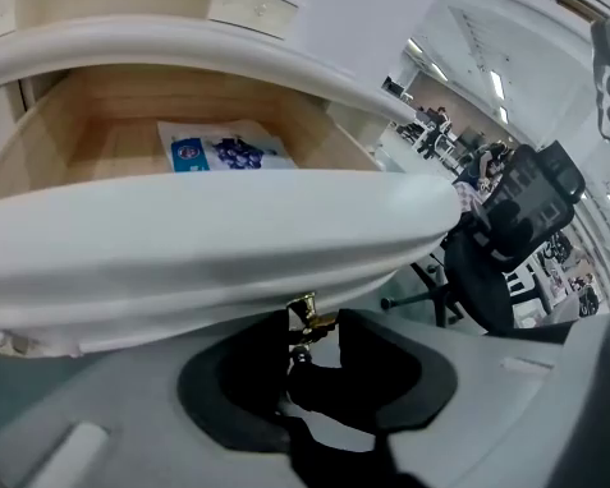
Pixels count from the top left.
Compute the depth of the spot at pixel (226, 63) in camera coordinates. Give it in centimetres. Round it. approximately 10cm
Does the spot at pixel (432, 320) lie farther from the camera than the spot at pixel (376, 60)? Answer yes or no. yes
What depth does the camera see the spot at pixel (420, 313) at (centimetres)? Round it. approximately 112cm
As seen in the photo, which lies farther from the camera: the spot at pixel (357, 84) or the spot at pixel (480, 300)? the spot at pixel (480, 300)
